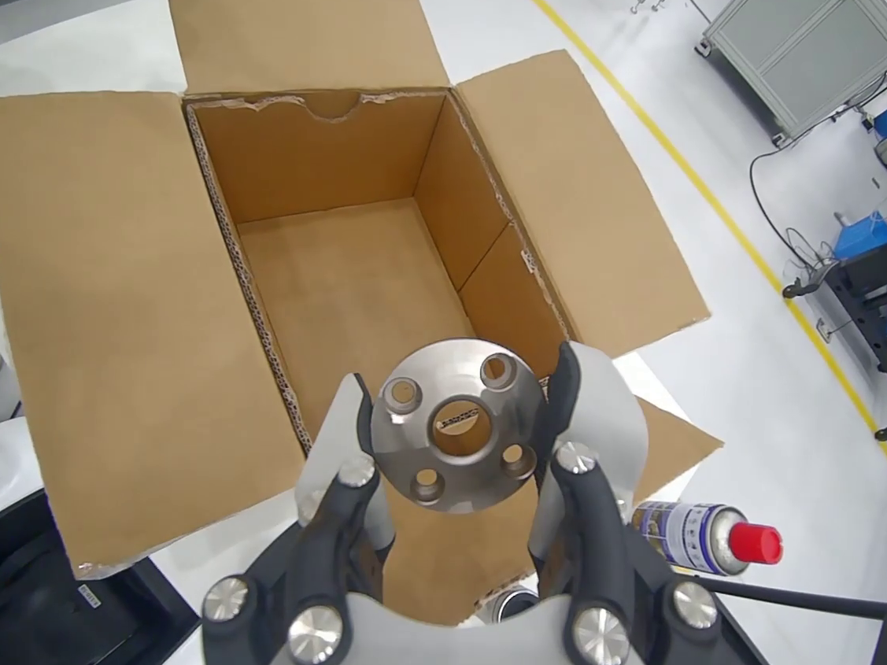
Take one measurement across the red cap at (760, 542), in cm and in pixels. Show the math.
Real size ≈ 4.4 cm
Opposite edges: (729, 540), (783, 545)
Apparent size = √((783 − 729)² + (545 − 540)²) = 54 px
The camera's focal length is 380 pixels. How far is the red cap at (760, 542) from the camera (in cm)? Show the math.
Depth = focal length × real size / apparent size = 380 × 4.4 / 54 = 31.0 cm
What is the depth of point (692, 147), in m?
2.060
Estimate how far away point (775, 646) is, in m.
1.324
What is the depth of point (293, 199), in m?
0.403
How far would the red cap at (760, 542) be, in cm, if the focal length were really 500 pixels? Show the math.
Depth = focal length × real size / apparent size = 500 × 4.4 / 54 = 40.7 cm
